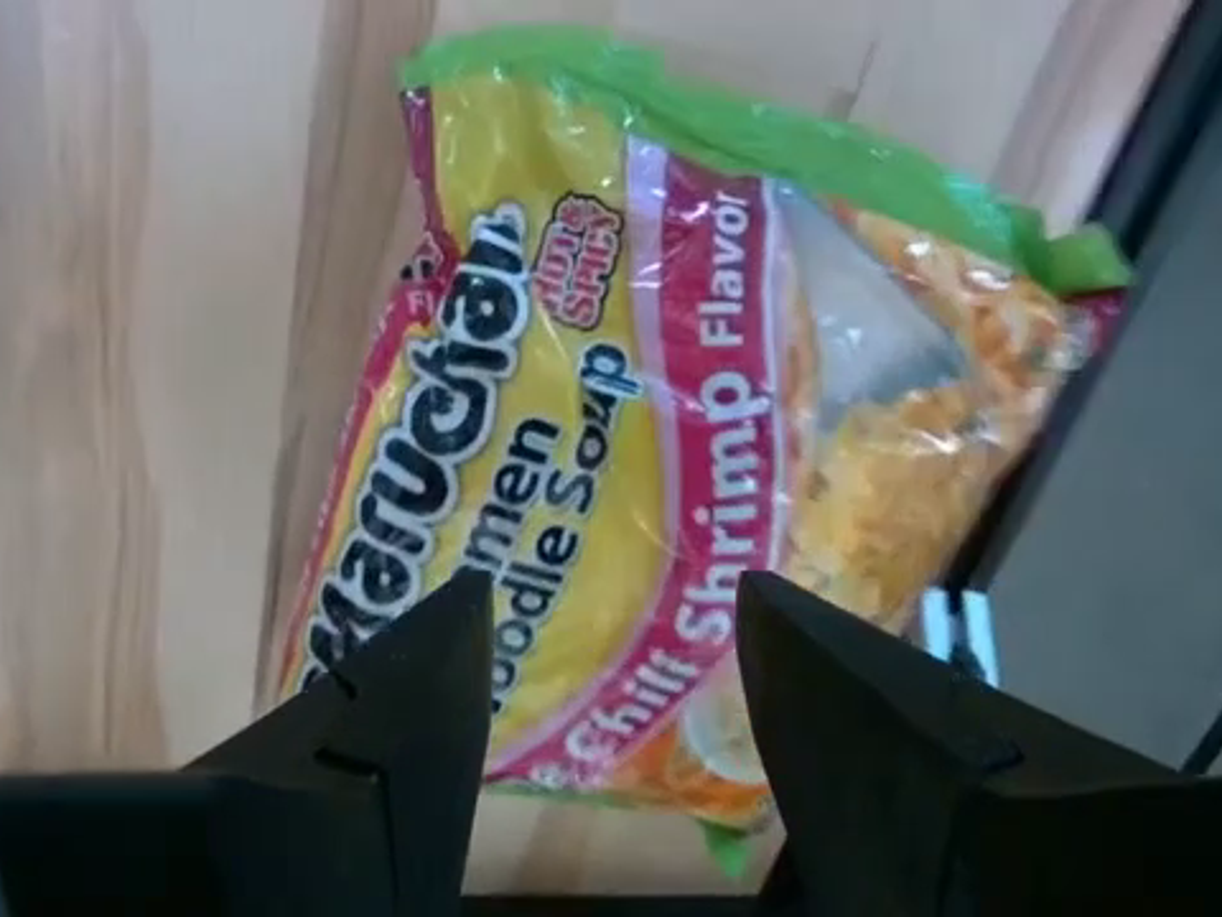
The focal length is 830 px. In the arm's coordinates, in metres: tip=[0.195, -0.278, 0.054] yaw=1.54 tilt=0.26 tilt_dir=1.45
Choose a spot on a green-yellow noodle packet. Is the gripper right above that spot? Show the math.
Green-yellow noodle packet: pixel (709, 436)
Where the gripper would land: (582, 559)
Error right in the picture ≈ 0.017 m
Error up in the picture ≈ 0.019 m
Picture right, in the arm's axes = (cos(yaw), sin(yaw)) = (cos(1.54), sin(1.54)) = (0.031, 1.000)
Picture up, in the arm's axes = (-sin(yaw), cos(yaw)) = (-1.000, 0.031)
Move = error right × picture right + error up × picture up = 0.017 × (0.031, 1.000) + 0.019 × (-1.000, 0.031) = (-0.018, 0.018) m
New position = tip + move = (0.195, -0.278) + (-0.018, 0.018) = (0.177, -0.260) m
Distance to move = √((-0.018)² + 0.018²) = 0.025 m
Lined up (within 0.02 m)? 0.025 ≥ 0.02, so no
